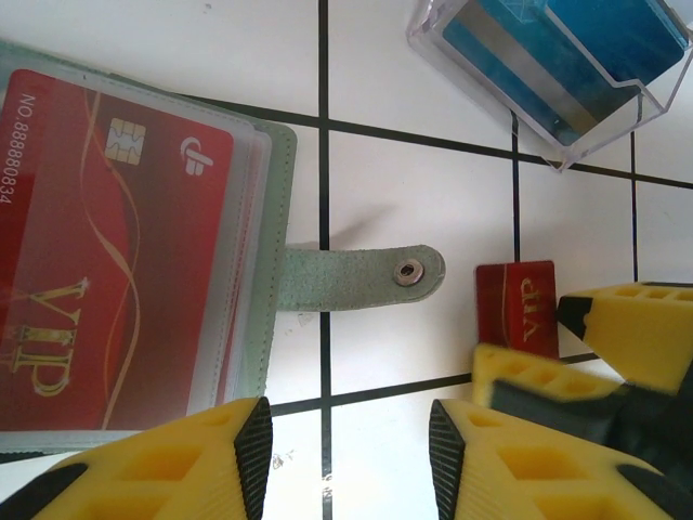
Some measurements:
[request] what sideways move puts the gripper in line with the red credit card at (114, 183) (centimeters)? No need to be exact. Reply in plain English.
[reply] Relative to the jaws, the side-to-side position of the red credit card at (114, 183) is 6cm left.
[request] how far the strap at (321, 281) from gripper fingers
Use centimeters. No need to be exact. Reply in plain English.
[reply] The gap between the jaw tips and the strap at (321, 281) is about 6cm.
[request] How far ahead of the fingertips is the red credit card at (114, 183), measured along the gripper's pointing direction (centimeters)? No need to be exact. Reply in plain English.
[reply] The axial distance from the jaws to the red credit card at (114, 183) is 4cm.
